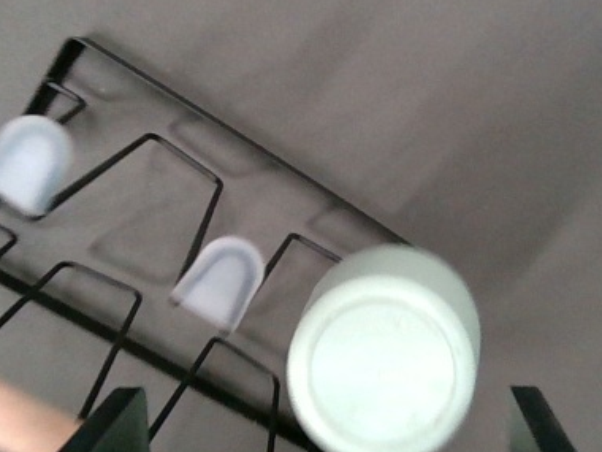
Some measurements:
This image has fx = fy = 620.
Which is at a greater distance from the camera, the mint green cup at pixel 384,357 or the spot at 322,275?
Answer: spot at 322,275
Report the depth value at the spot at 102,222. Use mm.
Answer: 330
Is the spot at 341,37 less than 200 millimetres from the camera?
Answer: Nope
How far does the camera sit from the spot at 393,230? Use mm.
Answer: 332
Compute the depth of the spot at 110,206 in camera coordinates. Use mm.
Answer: 327
